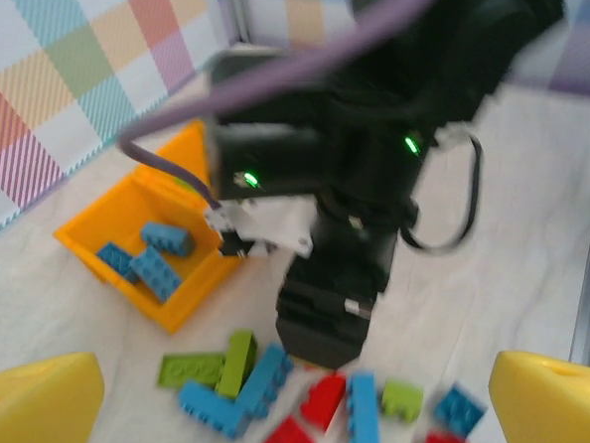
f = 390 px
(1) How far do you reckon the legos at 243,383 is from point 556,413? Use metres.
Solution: 0.32 metres
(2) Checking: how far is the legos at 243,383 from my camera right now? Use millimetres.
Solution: 355 millimetres
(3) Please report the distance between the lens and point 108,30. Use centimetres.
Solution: 65 centimetres
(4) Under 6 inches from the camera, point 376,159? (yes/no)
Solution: No
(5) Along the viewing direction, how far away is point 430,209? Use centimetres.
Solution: 49 centimetres
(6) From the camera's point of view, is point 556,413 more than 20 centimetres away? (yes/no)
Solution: No
